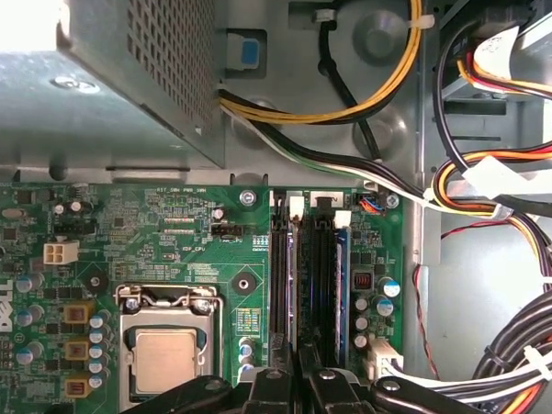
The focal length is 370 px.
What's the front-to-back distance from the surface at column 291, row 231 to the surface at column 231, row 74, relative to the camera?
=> 26 mm.
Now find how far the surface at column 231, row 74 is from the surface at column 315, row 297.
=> 123 mm.
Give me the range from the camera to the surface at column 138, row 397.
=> 178 mm.
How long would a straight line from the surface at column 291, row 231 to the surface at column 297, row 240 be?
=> 5 mm.
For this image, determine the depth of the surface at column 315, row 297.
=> 172 mm.
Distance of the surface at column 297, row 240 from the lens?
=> 170 mm.
